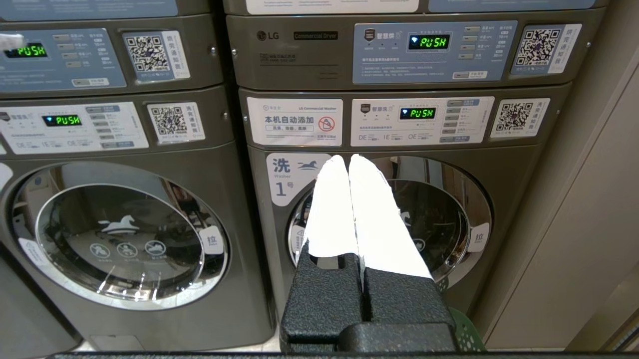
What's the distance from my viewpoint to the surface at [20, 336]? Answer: 107.3 cm
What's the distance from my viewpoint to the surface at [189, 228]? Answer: 82.5 cm
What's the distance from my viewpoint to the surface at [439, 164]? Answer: 69.6 cm
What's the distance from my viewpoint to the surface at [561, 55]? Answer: 57.2 cm
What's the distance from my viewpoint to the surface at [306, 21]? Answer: 52.8 cm
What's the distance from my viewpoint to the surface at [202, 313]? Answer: 102.8 cm
